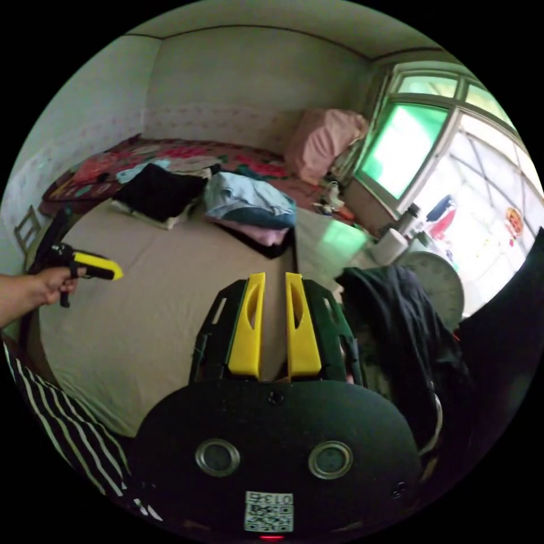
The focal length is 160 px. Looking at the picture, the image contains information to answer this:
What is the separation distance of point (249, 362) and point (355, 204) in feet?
4.87

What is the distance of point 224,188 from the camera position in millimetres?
426

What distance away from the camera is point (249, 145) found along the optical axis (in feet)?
5.32

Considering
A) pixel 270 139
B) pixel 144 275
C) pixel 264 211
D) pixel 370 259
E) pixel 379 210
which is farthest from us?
pixel 270 139

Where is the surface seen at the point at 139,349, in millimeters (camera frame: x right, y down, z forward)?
(-293, 156, 253)

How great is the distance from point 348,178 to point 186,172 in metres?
1.37

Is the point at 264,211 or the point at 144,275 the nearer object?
the point at 144,275

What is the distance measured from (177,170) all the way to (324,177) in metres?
1.26

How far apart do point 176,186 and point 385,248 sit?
907 millimetres

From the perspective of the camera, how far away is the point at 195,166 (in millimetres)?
952

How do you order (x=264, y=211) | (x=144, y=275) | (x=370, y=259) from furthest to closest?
(x=370, y=259) > (x=264, y=211) > (x=144, y=275)

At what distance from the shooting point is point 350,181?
125.5 cm

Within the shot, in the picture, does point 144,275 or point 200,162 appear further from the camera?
point 200,162

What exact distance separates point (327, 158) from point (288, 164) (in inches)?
15.54

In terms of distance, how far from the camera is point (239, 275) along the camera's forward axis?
0.44 m

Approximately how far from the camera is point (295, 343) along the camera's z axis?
69 mm

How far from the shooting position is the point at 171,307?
1.085 feet

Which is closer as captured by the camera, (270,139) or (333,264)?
(333,264)

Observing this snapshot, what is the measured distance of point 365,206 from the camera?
1.08m

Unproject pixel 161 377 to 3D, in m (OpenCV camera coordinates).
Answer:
(-0.231, 0.205, 0.242)

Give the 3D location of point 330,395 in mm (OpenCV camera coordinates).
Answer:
(20, 41, 44)

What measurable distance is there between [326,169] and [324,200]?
507mm

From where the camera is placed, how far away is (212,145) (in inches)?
55.65
